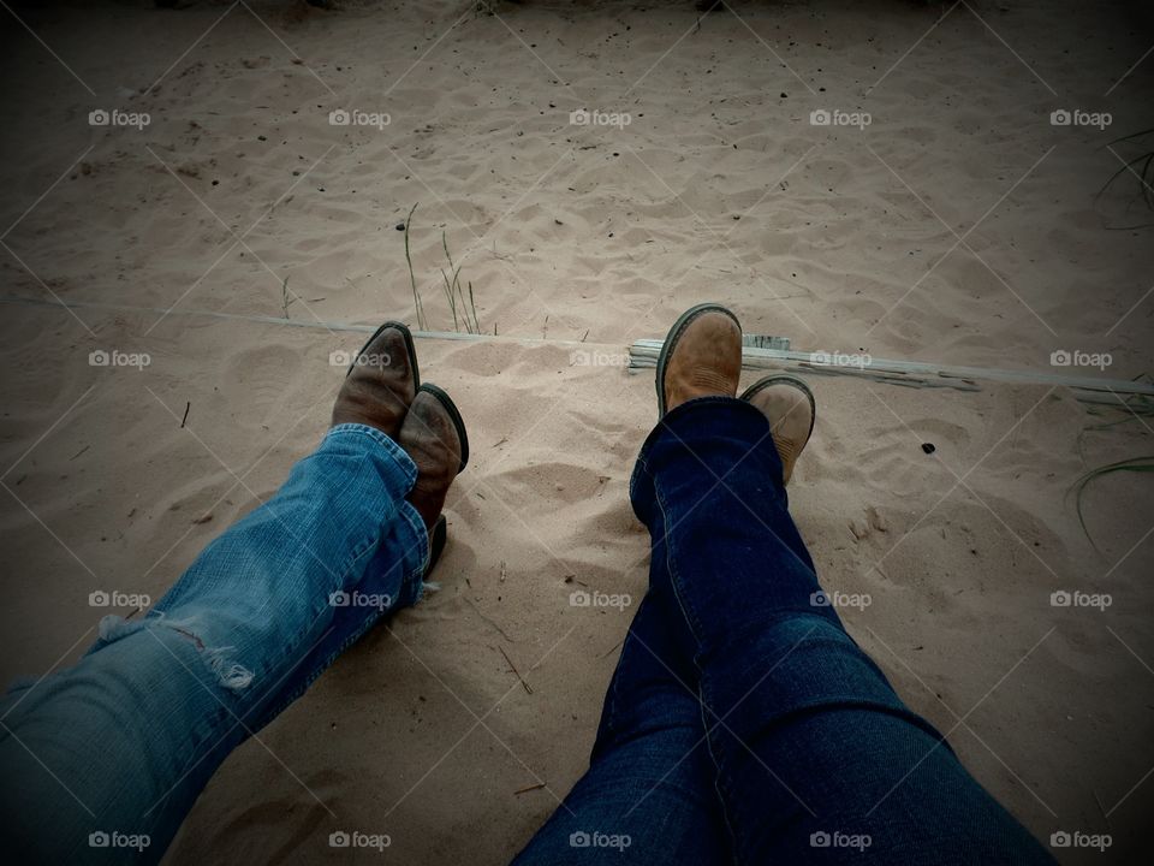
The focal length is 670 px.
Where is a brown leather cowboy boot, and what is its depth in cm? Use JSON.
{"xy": [433, 449], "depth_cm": 81.8}
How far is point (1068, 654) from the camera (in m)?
0.721
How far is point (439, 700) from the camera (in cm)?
70.9
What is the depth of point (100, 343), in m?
1.125
